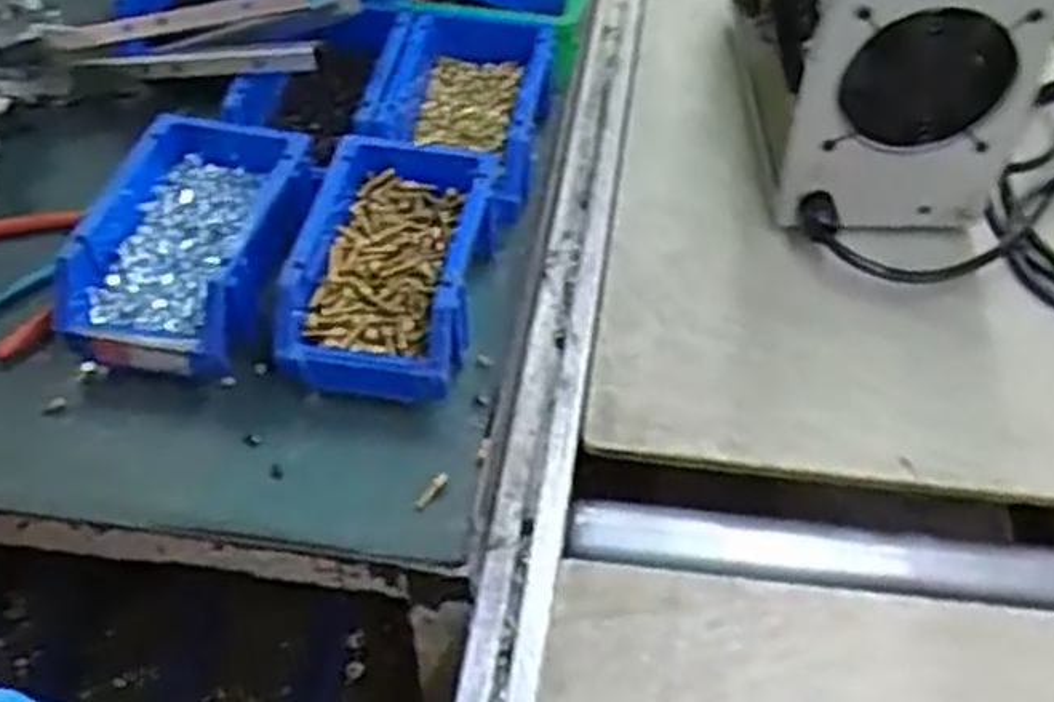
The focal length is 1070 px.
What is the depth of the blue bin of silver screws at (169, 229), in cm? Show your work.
Opposite edges: (231, 123), (132, 370)
Physical span ≈ 16.4 cm
Span in the image = √((231 − 132)² + (370 − 123)²) = 266 px
Depth = focal length × physical span ÷ span in the image = 1070 × 16.4 ÷ 266 = 66.0 cm
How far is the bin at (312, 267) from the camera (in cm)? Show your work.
Opposite edges: (402, 141), (358, 396)
Physical span ≈ 16.0 cm
Span in the image = √((402 − 358)² + (396 − 141)²) = 259 px
Depth = focal length × physical span ÷ span in the image = 1070 × 16.0 ÷ 259 = 66.1 cm
